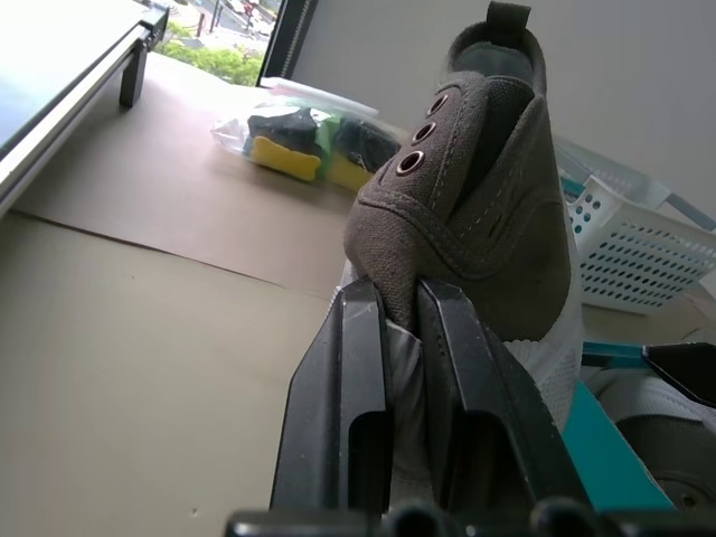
Prompt: Less than 30 cm from the camera: is that where the point at (x=225, y=85) is?
Response: no

Prompt: Less than 10 cm from the camera: is that where the point at (x=110, y=367) is?
Response: no

Prompt: Less than 5 cm from the camera: is that where the shoe at (x=492, y=214) is?
Response: no

